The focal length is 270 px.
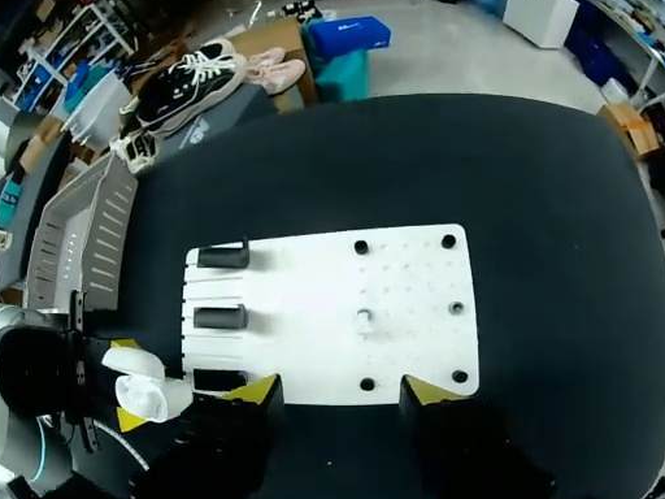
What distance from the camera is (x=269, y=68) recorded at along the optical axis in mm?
670

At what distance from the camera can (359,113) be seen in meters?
0.317

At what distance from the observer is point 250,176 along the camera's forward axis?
31.7cm

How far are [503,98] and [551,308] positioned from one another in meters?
0.292

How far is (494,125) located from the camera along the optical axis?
0.280 meters

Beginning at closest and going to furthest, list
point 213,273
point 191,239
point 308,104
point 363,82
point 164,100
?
point 213,273 < point 191,239 < point 164,100 < point 308,104 < point 363,82

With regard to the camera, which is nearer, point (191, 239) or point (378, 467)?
point (378, 467)

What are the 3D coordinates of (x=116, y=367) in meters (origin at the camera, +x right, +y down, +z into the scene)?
(-0.129, 0.065, 0.113)

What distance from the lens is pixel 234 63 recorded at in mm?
523

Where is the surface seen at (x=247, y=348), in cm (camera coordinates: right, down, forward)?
(-8.3, 9.4, 24.3)

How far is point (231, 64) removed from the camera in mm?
521

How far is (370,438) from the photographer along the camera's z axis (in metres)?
0.204

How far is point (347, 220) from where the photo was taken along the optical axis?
273mm

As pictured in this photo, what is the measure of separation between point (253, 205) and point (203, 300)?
11.9 cm

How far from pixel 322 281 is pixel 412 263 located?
0.083 metres

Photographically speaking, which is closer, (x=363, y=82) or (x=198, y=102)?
(x=198, y=102)

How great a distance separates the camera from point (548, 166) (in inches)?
9.85

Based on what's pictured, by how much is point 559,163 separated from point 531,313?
20.5 cm

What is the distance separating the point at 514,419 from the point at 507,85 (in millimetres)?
1810

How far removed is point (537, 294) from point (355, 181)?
0.222 m

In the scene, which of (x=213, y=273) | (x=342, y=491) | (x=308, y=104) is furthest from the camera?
(x=308, y=104)

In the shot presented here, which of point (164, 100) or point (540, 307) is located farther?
point (164, 100)

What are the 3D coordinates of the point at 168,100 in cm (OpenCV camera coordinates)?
(-38.6, -36.1, 49.3)
